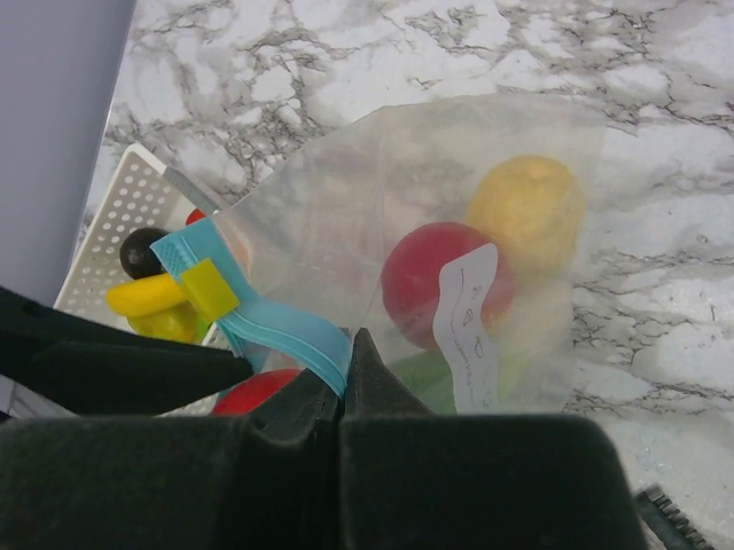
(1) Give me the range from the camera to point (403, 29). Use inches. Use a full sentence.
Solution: Looking through the camera, point (403, 29) is about 16.6 in away.
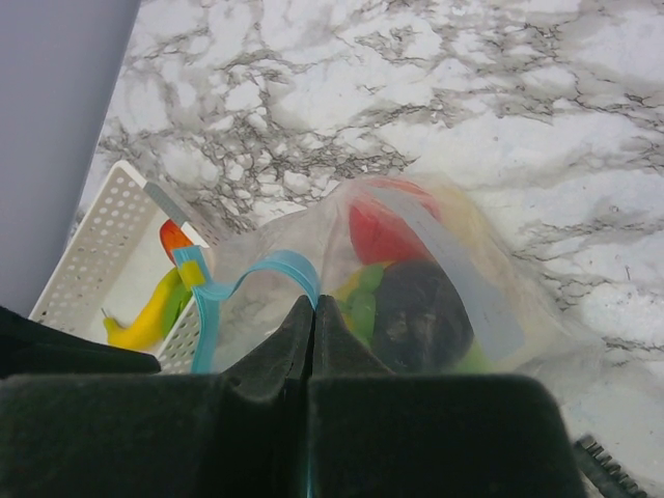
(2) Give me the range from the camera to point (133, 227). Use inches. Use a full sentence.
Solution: Looking through the camera, point (133, 227) is about 21.3 in away.
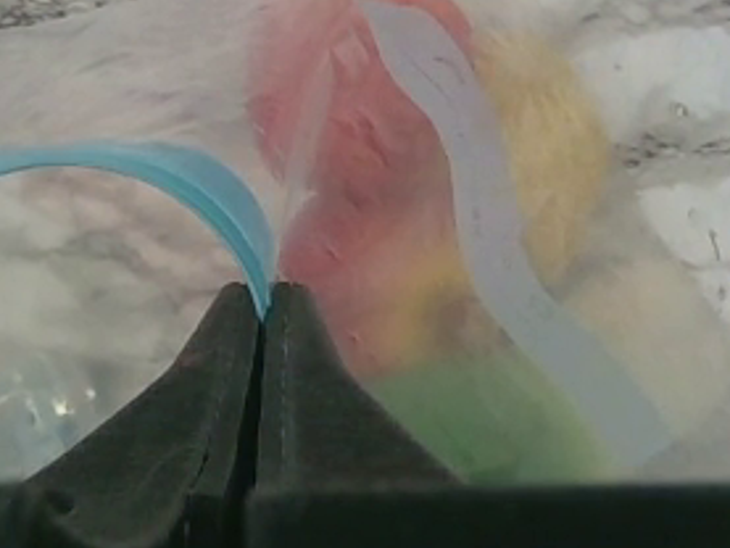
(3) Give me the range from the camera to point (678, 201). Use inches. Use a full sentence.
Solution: Looking through the camera, point (678, 201) is about 15.3 in away.
